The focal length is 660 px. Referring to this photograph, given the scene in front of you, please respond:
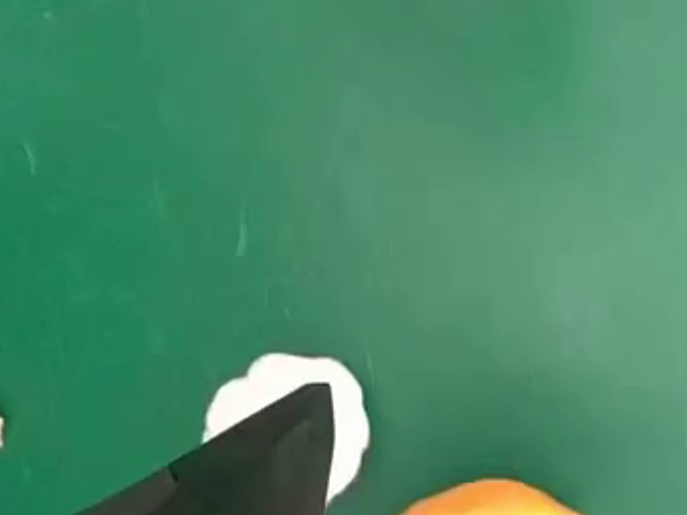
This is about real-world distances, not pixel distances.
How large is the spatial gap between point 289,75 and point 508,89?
0.301 ft

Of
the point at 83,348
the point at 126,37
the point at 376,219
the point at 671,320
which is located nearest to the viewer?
the point at 671,320

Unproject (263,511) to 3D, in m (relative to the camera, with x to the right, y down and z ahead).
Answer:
(-0.009, 0.029, 0.077)

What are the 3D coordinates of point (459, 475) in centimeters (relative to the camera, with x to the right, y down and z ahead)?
(4.4, 8.2, 23.9)

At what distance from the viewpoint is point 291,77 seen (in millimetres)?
288

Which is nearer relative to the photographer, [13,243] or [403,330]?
[403,330]

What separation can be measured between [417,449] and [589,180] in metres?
0.123

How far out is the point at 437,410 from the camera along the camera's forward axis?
0.806 ft

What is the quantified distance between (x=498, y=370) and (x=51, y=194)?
204mm

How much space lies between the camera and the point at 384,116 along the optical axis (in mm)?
273

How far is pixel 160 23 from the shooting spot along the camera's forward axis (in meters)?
0.309

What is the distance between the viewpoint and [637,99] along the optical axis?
0.247 metres

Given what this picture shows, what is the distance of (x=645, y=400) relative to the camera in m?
0.225

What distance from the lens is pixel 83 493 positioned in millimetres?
277

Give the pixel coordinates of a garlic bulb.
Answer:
(348, 410)

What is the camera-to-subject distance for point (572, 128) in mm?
252

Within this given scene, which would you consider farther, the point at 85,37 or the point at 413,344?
the point at 85,37

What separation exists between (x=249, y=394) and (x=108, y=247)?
103 millimetres
